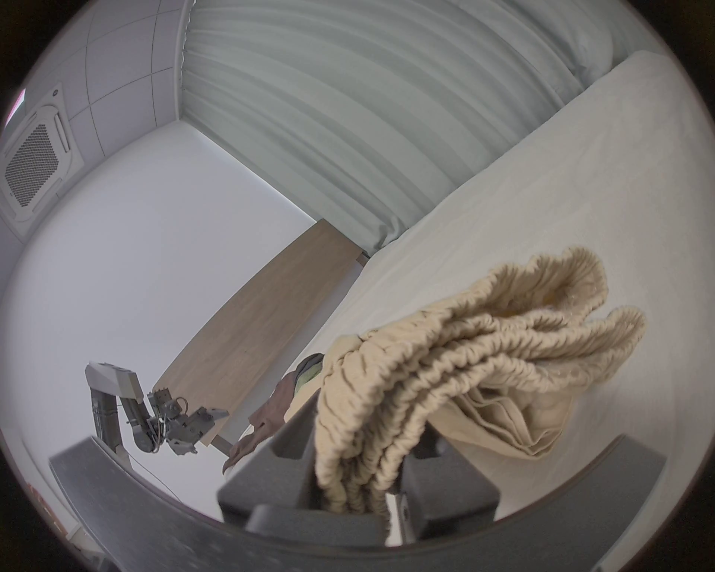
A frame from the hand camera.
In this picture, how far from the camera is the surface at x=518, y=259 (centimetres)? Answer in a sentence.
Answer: The surface at x=518, y=259 lies at roughly 20.6 cm from the camera.
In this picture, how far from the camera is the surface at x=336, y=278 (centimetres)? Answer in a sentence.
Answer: The surface at x=336, y=278 lies at roughly 123.3 cm from the camera.
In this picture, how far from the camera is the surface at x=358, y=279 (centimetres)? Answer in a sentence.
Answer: The surface at x=358, y=279 lies at roughly 117.0 cm from the camera.
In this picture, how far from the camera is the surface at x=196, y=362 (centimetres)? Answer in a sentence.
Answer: The surface at x=196, y=362 lies at roughly 73.8 cm from the camera.
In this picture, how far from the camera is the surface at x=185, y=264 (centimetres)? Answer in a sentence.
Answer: The surface at x=185, y=264 lies at roughly 91.2 cm from the camera.
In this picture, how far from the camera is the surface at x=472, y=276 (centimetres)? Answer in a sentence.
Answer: The surface at x=472, y=276 lies at roughly 27.8 cm from the camera.
